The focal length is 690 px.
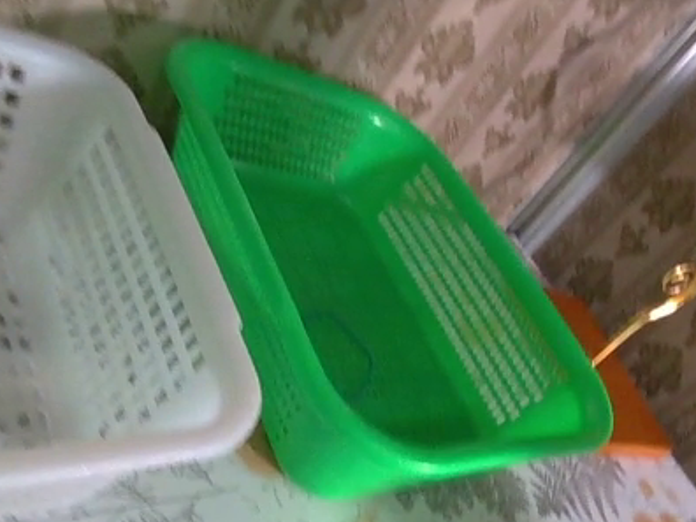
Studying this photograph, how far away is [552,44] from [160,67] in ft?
1.293

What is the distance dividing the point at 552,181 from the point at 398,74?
1.026 ft

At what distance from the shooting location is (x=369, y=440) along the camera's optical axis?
0.318 metres

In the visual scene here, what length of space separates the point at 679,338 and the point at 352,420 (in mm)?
574

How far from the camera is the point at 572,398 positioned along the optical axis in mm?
482

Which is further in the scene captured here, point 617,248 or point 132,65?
point 617,248

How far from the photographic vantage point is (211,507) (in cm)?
36.1

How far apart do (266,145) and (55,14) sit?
17.7 centimetres

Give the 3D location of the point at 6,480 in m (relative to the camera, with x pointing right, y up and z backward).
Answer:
(-0.102, -0.067, -0.212)

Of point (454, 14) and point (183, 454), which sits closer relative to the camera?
point (183, 454)

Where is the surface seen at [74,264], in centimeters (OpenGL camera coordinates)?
(-14.6, -0.3, -38.7)

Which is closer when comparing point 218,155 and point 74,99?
point 74,99

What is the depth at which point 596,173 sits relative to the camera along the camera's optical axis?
850 millimetres

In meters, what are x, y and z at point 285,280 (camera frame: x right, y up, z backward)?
(-0.046, -0.016, -0.533)

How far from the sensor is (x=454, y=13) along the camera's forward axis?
0.636 m

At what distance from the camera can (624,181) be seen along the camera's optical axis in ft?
2.723

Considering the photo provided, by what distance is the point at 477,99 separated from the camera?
72.9cm

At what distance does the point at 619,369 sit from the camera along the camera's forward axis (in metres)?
0.712

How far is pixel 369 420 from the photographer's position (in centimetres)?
46.7

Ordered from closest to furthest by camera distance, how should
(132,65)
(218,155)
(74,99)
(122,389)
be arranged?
(122,389) < (74,99) < (218,155) < (132,65)

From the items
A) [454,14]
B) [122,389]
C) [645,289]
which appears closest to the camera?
[122,389]

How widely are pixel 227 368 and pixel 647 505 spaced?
46.9 cm

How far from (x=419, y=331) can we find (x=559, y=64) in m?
0.359
